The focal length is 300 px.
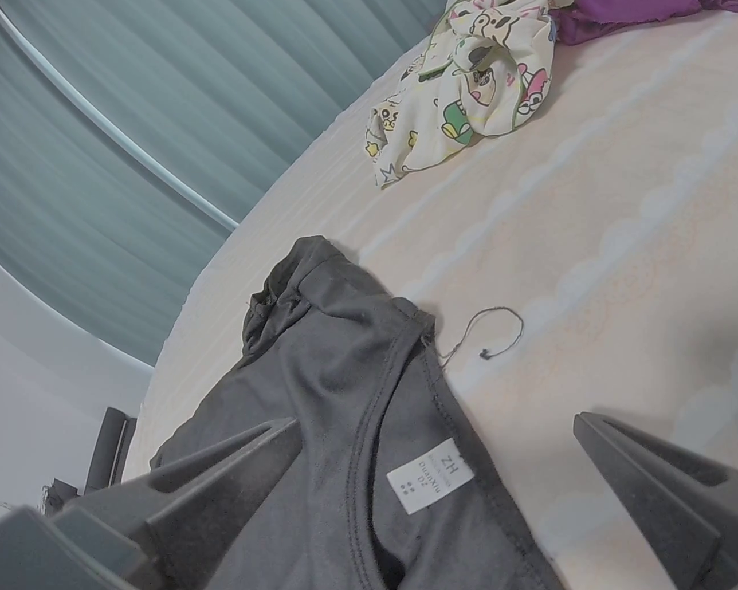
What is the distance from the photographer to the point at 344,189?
0.416m

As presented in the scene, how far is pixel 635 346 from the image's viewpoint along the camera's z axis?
8.3 cm

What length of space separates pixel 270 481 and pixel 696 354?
146mm

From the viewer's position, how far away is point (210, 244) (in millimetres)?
1668

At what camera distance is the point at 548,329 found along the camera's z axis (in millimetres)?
114

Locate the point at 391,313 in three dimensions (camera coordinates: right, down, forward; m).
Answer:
(0.012, 0.010, 0.164)

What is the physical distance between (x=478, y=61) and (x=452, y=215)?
137mm

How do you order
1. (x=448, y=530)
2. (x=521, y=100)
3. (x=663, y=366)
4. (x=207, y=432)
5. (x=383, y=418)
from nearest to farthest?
(x=663, y=366), (x=448, y=530), (x=383, y=418), (x=521, y=100), (x=207, y=432)

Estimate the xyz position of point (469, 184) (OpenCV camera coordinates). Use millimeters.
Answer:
(75, -84, 208)

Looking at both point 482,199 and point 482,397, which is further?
point 482,199

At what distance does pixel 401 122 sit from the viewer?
0.271 meters

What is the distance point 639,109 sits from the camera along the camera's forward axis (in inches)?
4.64

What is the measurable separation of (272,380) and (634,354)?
27.0cm

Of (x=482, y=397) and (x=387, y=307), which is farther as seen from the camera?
(x=387, y=307)

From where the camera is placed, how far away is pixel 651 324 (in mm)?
81

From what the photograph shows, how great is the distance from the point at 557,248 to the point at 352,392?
0.143 metres

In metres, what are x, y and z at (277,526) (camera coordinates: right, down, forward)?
(-0.067, 0.153, 0.172)

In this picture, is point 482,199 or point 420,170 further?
point 420,170

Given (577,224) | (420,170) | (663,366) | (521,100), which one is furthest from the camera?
(420,170)

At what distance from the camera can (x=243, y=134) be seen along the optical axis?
4.372 feet

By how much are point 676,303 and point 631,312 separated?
1.9 centimetres

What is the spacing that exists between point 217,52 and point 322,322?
1.539m

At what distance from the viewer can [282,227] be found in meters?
0.577
